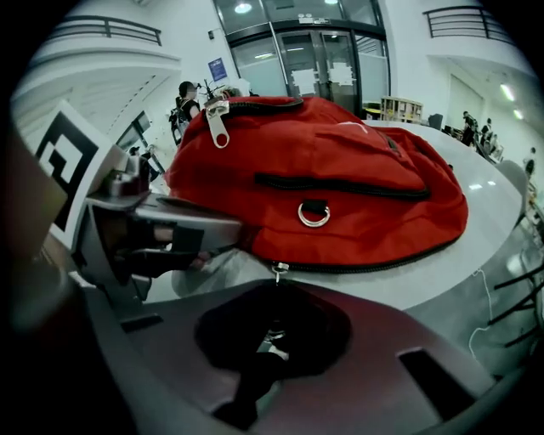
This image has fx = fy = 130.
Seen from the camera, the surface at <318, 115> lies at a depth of 17.7 cm.
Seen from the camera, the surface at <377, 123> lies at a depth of 40.4 cm.
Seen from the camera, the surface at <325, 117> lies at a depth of 18.0 cm.
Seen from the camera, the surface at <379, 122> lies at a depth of 41.1 cm.
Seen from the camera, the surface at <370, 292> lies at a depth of 9.1 cm.
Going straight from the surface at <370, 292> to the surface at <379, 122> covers 70.6 cm.
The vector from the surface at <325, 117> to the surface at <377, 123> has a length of 49.0 cm.
